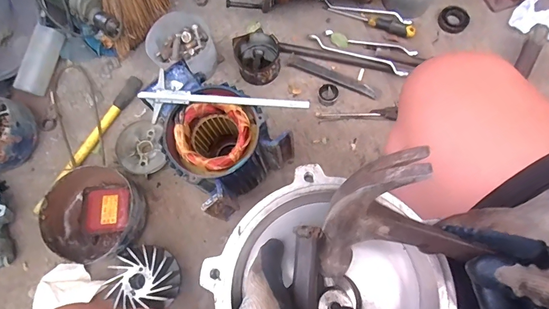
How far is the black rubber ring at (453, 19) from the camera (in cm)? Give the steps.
Endpoints: (437, 19), (469, 19)
Real size ≈ 8.0 cm
Apparent size = 469 − 437 = 32 px
Focal length ≈ 360 px
Depth = focal length × real size ÷ apparent size = 360 × 8.0 ÷ 32 = 90.0 cm
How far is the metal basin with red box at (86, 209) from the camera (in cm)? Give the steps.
Endpoints: (38, 214), (147, 214)
Real size ≈ 23.0 cm
Apparent size = 147 − 38 = 109 px
Depth = focal length × real size ÷ apparent size = 360 × 23.0 ÷ 109 = 76.0 cm
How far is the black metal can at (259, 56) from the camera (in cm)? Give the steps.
Endpoints: (260, 27), (259, 85)
Real size ≈ 13.6 cm
Apparent size = √((260 − 259)² + (85 − 27)²) = 58 px
Depth = focal length × real size ÷ apparent size = 360 × 13.6 ÷ 58 = 84.4 cm
